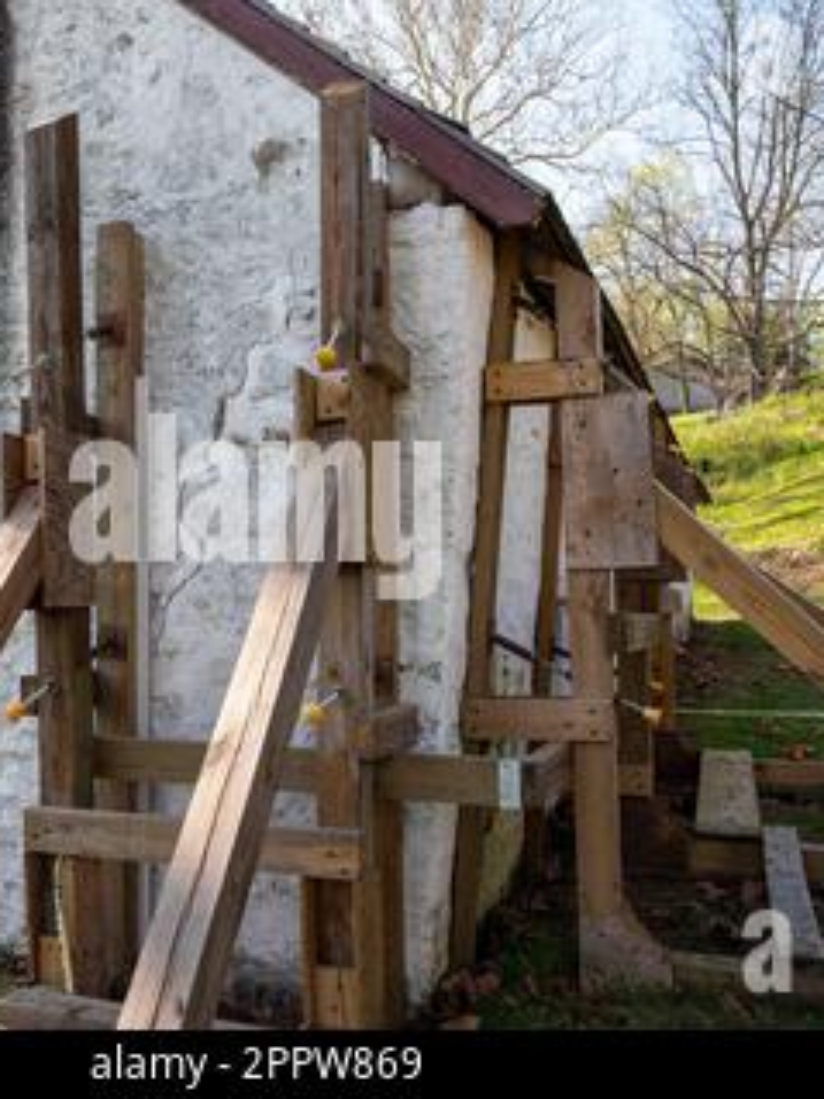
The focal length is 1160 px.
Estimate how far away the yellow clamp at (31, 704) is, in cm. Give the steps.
Opposite edges: (4, 716), (52, 689)
Physical size ≈ 18.0 cm
Size in pixels = sqrt((52 - 4)^2 + (716 - 689)^2) = 55 px
Depth = focal length * physical size / size in pixels = 1160 * 18.0 / 55 = 379.6 cm
